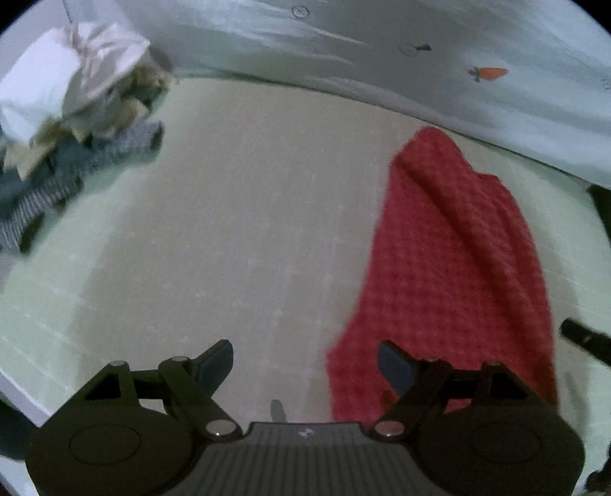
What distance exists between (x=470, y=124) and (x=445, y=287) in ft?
1.10

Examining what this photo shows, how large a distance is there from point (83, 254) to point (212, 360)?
0.28 metres

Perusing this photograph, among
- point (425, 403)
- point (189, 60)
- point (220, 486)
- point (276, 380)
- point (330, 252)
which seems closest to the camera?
point (220, 486)

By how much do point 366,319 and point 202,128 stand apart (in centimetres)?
35.8

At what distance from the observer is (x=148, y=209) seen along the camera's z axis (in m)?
0.29

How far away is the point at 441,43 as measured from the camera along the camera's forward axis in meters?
0.28

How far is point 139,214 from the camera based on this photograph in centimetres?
28.9

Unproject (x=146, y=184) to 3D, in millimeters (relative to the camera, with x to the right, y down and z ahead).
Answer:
(-207, -103, 313)

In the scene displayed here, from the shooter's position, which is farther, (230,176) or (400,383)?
(230,176)

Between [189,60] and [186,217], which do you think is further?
[189,60]

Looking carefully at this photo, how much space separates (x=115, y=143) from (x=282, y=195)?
0.892 feet

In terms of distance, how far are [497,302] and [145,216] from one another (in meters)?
0.40

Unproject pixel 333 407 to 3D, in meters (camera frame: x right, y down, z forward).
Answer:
(0.022, 0.116, 0.207)

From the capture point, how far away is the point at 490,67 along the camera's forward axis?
0.28 metres

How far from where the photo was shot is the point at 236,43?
38.1 centimetres

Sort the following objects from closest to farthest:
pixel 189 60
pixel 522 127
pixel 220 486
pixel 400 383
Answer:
pixel 220 486, pixel 400 383, pixel 522 127, pixel 189 60

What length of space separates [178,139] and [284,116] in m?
0.17

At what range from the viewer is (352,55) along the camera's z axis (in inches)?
13.97

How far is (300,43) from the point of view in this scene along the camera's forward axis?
0.36 meters

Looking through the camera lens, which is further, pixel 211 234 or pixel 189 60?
pixel 189 60

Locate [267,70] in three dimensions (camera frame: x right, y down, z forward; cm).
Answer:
(-7.1, -35.7, 42.6)

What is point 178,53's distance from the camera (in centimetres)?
41.7

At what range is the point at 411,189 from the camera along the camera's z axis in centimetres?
31.3
